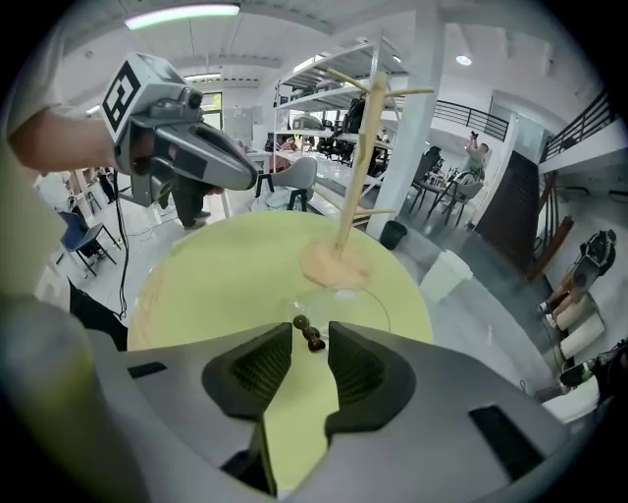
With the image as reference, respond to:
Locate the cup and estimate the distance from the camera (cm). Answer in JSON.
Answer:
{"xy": [345, 307], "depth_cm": 25.2}

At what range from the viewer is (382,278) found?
0.31 meters

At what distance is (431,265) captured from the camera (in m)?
1.39

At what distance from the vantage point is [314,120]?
169.0 centimetres

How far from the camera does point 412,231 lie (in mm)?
1482

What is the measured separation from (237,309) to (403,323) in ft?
0.99

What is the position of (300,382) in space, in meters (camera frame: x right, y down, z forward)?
(-0.017, 0.184, 0.165)

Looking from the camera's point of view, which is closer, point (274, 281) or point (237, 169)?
point (237, 169)

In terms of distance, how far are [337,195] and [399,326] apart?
228.7cm

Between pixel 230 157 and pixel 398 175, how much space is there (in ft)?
5.31

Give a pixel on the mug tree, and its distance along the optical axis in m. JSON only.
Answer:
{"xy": [347, 216], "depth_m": 0.252}

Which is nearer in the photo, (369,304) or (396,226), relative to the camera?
(369,304)

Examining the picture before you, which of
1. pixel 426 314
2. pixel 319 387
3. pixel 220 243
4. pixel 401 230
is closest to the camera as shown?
pixel 319 387

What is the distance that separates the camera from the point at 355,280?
11.68 inches

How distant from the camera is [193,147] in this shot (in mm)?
100

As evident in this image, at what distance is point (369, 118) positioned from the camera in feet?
0.51

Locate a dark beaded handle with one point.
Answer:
(314, 339)

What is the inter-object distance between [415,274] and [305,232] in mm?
1503

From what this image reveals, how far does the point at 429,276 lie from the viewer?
1.14 metres

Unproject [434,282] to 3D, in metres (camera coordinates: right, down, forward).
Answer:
(1.090, 0.293, 1.101)
